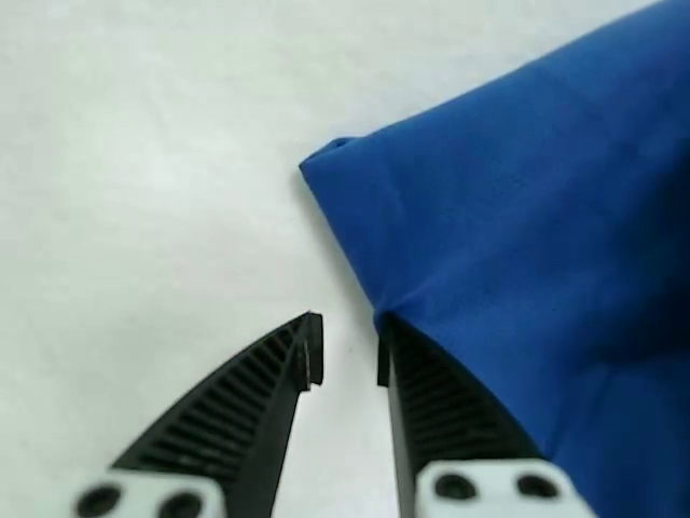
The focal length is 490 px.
Of the surface at x=370, y=268 and the surface at x=41, y=359, which sits deeper in the scene?
The surface at x=41, y=359

Is the surface at x=190, y=348 nearer to the camera than the blue shirt at x=518, y=247, or the other way round?
The blue shirt at x=518, y=247

Tell me if the surface at x=599, y=260 is nearer to the camera than 6.1 centimeters. True or false?
False

How far off is the surface at x=590, y=359 from whoever took this picture, in cm?
Approx. 13.8 centimeters

Can you tell how far the surface at x=347, y=268 is from the camera, in cm?
Approx. 14.0 centimeters

What is the distance between the camera and the surface at x=320, y=168, in cm?
Approx. 12.9 centimeters

